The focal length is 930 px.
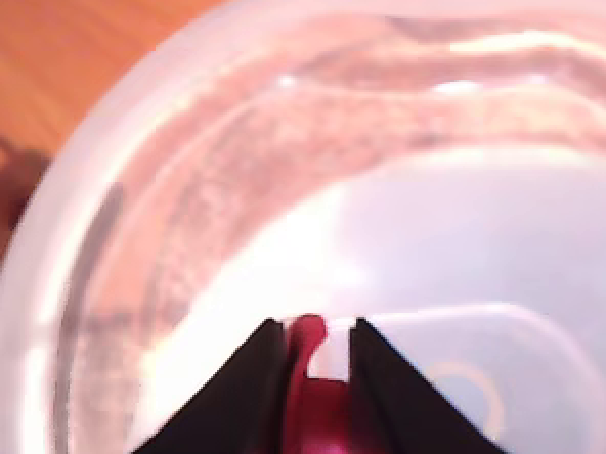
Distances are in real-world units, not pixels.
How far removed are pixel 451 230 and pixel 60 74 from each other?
168 millimetres

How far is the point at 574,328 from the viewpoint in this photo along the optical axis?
0.221 m

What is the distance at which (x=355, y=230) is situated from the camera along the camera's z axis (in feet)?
0.754

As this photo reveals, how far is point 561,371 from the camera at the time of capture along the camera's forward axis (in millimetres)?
220

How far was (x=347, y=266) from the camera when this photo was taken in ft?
0.753

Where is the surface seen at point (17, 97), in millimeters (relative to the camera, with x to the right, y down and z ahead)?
(-103, -47, 333)

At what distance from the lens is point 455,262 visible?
227 mm

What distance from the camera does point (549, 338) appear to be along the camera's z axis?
0.221 meters

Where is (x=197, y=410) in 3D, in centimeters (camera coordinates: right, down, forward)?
(-1.1, 2.0, 10.4)

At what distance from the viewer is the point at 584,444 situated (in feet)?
0.707

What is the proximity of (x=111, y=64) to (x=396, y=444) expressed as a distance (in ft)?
0.820

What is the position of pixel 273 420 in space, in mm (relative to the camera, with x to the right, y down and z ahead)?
(-3, 22, 111)

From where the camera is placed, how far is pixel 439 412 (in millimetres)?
103

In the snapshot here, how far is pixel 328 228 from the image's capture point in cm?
23.1
